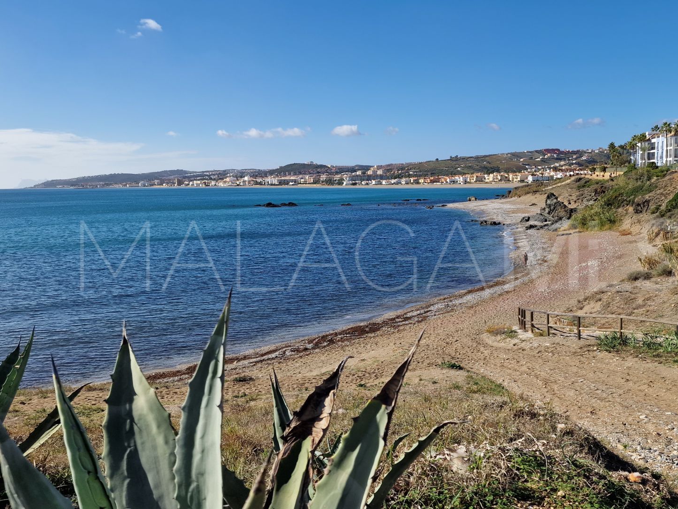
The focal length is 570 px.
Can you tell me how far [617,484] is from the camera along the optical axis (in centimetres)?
421

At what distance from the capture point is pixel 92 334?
74.1ft

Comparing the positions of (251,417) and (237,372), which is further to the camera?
(237,372)

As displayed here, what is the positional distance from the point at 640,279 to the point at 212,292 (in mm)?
20885

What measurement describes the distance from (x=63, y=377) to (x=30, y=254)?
127 ft

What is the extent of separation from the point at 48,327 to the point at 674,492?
939 inches

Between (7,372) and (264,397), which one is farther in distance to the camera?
(264,397)

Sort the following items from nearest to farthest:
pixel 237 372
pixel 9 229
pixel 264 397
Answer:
1. pixel 264 397
2. pixel 237 372
3. pixel 9 229

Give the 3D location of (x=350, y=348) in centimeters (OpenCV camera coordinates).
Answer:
(39, 319, 1917)

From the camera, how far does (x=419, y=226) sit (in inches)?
2638

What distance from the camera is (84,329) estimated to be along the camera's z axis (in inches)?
925

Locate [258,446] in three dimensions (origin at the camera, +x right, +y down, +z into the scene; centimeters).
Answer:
(-90, 217, 650)

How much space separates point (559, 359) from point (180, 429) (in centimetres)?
1224

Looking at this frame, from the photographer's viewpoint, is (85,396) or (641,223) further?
(641,223)

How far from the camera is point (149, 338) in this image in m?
21.9

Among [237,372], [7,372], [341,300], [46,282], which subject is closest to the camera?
[7,372]

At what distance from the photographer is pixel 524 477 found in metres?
4.14

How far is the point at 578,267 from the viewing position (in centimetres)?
2960

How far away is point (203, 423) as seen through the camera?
185cm

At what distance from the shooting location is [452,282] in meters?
31.3

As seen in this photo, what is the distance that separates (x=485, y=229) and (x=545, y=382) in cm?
4833

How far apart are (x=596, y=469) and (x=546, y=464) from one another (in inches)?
19.3

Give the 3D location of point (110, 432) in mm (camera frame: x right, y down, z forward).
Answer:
(-729, 570, 1871)
